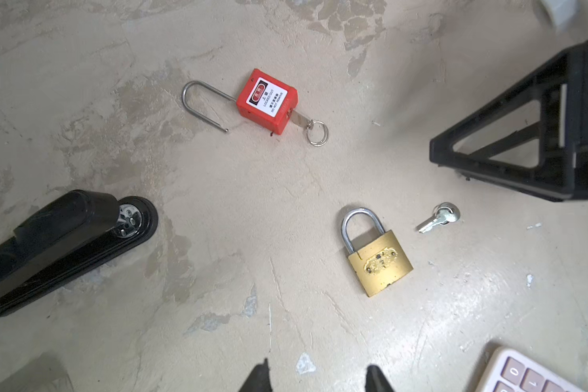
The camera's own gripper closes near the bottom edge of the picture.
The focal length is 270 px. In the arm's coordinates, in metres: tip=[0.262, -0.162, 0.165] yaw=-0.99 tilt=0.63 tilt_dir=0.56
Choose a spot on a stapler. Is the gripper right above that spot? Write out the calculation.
Stapler: at (51, 246)
Where the gripper would land: (312, 317)
Gap right in the image: about -0.188 m
Gap up in the image: about 0.055 m
Image right, in the arm's axes = (cos(yaw), sin(yaw)) = (cos(-0.99), sin(-0.99)) = (0.549, -0.836)
Image up, in the arm's axes = (-sin(yaw), cos(yaw)) = (0.836, 0.549)
Move = gap right * image right + gap up * image up = -0.188 * (0.549, -0.836) + 0.055 * (0.836, 0.549) = (-0.057, 0.187) m
Goal = tip + move = (0.262, -0.162) + (-0.057, 0.187) = (0.205, 0.025) m
Length of the move = sqrt((-0.057)^2 + 0.187^2) = 0.195 m
Lined up (within 0.02 m)? 0.195 >= 0.02, so no
